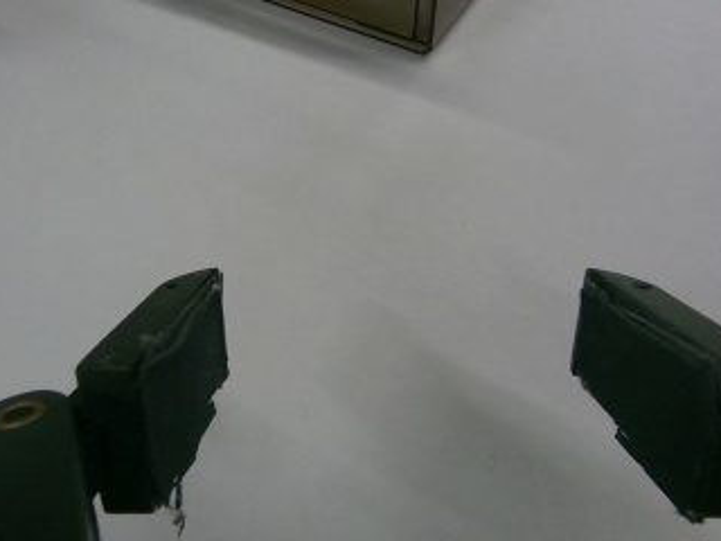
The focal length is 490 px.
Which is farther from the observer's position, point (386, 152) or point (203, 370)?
point (386, 152)

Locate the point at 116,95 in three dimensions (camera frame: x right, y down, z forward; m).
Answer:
(-0.098, -0.070, 0.195)

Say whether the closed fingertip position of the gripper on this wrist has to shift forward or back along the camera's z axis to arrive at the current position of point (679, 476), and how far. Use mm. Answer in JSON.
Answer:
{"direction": "back", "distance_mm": 42}

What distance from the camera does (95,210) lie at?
16.8cm

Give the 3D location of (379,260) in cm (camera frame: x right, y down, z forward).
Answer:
(0.6, -0.3, 15.6)

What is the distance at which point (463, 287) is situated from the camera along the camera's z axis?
0.495 feet

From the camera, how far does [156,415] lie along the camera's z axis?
0.221ft

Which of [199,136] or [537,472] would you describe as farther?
[199,136]

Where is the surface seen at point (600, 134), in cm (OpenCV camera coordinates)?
(8.7, -5.0, 17.8)

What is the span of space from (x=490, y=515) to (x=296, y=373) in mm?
62

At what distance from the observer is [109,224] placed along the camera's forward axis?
0.17 metres

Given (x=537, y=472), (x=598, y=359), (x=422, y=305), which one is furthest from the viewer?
(x=422, y=305)

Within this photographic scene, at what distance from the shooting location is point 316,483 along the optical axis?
0.13 meters

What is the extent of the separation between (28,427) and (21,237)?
5.10 inches

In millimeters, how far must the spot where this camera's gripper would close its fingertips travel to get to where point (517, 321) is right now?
51

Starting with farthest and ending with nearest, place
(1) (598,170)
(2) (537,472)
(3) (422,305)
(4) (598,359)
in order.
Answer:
(1) (598,170) → (3) (422,305) → (2) (537,472) → (4) (598,359)

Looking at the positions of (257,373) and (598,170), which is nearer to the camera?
(257,373)

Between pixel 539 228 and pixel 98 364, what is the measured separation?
13.6cm

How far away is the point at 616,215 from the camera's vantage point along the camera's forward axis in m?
0.16

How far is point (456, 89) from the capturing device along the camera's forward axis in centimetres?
19.1

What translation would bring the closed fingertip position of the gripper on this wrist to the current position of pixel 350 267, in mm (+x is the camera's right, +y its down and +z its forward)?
(-11, -7, 43)

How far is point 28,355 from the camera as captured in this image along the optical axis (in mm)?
144

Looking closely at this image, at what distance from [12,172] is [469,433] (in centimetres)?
18.2

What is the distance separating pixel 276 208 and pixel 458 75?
92 mm

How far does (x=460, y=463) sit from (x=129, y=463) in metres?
0.09

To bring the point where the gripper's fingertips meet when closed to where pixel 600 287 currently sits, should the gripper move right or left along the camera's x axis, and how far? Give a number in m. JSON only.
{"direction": "right", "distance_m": 0.035}

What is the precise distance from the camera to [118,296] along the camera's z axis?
152 mm
